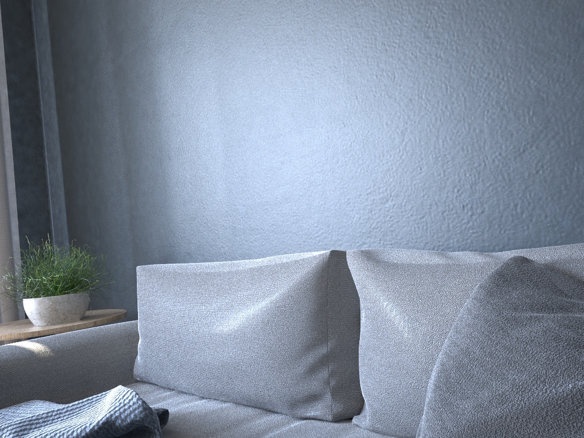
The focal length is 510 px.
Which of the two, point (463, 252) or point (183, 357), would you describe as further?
point (183, 357)

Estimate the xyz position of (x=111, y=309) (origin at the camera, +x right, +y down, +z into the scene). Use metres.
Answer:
(-0.82, 0.37, 2.29)

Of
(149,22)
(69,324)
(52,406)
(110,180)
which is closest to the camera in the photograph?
(52,406)

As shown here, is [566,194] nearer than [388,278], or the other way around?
[388,278]

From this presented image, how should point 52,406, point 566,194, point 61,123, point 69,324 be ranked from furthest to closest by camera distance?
point 61,123
point 69,324
point 52,406
point 566,194

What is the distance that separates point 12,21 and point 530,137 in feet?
9.49

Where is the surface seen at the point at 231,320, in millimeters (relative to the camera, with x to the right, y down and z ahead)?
(-149, 233, 1256)

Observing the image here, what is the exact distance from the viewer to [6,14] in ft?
9.31

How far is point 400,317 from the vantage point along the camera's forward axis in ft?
3.03

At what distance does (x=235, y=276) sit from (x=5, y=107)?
6.58 feet

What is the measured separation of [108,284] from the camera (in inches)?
97.9

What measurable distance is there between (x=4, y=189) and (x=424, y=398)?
7.94 ft

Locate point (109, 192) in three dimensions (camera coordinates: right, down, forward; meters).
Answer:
(-0.88, -0.17, 2.44)

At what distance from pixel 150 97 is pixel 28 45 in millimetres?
1283

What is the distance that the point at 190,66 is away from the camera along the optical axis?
195 cm

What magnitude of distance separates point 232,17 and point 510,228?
120 cm

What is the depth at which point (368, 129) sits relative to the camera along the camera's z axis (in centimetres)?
141

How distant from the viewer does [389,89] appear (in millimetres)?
1364

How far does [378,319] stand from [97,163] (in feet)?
6.44

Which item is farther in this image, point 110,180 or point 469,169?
point 110,180

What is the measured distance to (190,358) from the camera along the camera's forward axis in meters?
1.35

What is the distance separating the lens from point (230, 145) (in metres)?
1.82

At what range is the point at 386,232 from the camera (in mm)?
1391
